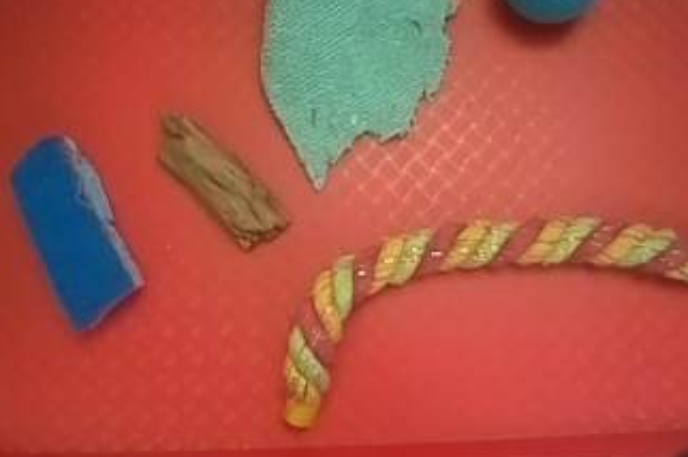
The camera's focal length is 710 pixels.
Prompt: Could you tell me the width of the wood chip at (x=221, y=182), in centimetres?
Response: ~2.3 cm

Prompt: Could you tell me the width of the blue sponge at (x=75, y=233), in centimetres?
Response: ~3.0 cm

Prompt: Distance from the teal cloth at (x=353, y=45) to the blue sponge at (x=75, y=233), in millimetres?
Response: ~126 mm

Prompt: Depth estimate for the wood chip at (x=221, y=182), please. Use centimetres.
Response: ~26.3 cm

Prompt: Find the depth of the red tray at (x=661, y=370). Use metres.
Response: ~0.270 m

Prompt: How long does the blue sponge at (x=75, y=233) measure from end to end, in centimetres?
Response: ~7.0 cm

